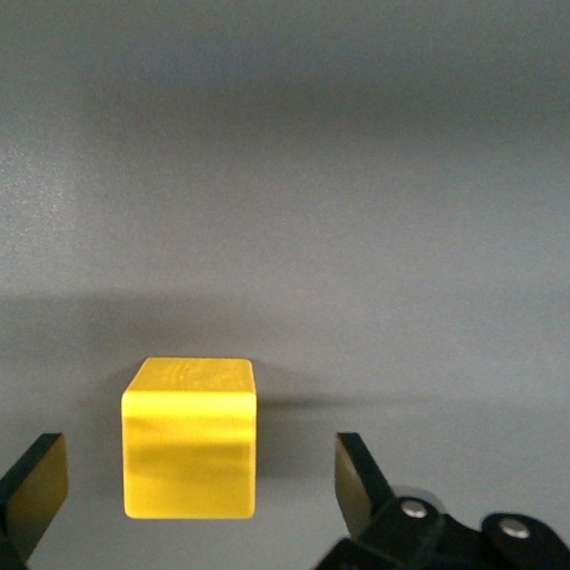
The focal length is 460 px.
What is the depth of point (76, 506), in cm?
22.3
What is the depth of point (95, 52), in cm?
20.0
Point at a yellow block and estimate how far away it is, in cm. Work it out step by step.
Pixel: (188, 409)
Edges: (122, 438), (255, 438)
Size in pixels = 255 - 122 = 133 px
Actual size ≈ 4.7 cm
Distance from the camera = focal length * actual size / size in pixels = 460 * 4.7 / 133 = 16.3 cm
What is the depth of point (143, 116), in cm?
20.2
